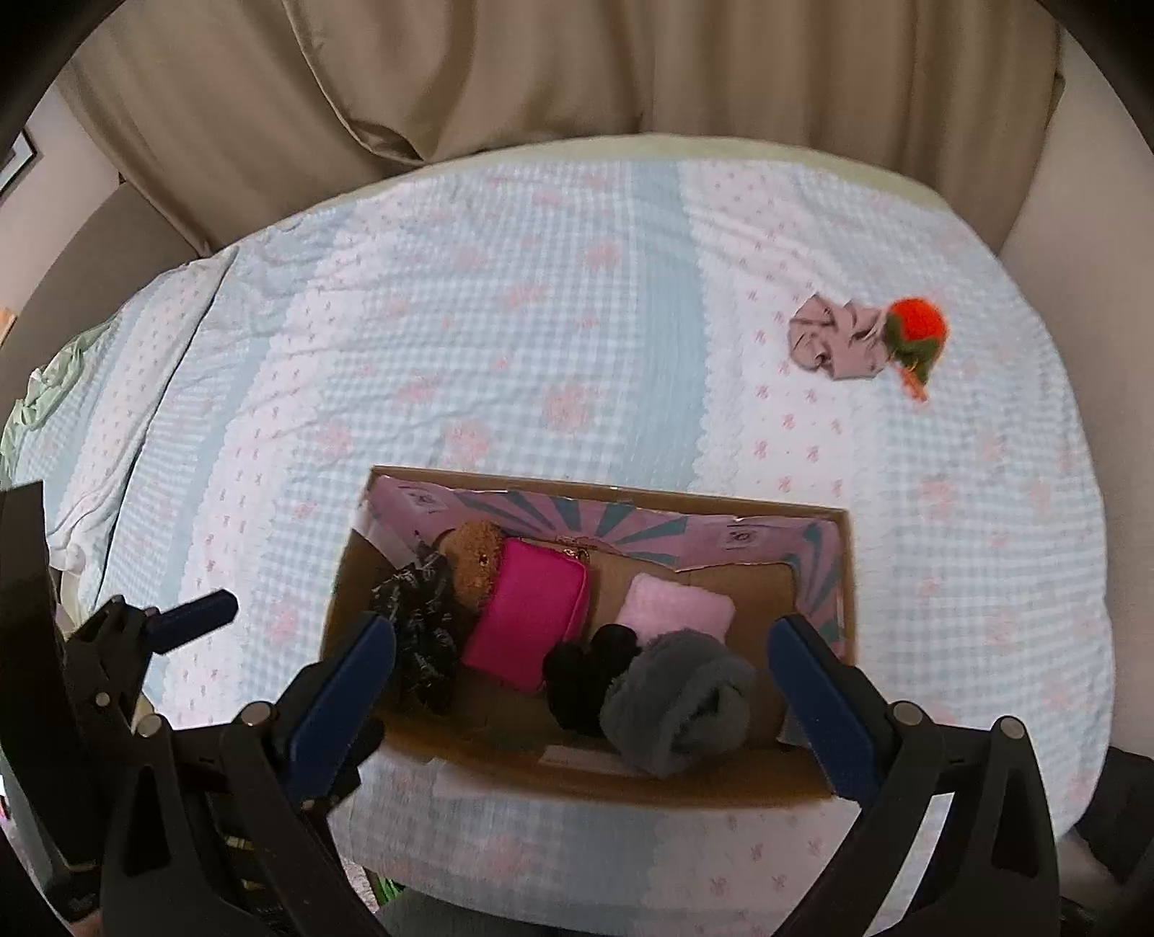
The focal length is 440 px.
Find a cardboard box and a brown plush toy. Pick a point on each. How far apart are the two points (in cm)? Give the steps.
Cardboard box: pixel (775, 558), depth ≈ 28.9 cm
Brown plush toy: pixel (474, 548), depth ≈ 30.4 cm
Difference in the image plane ≈ 21.2 cm
Depth difference = 30.4 - 28.9 = 1.5 cm
Total distance = √(difference in the image plane² + depth difference²) = √(21.2² + 1.5²) = 21.3 cm
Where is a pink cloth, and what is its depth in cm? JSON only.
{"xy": [658, 606], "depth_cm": 28.7}
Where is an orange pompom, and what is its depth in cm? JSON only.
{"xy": [919, 317], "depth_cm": 31.4}
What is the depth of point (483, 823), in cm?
25.3
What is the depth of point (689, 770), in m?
0.213
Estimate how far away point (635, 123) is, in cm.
61.8
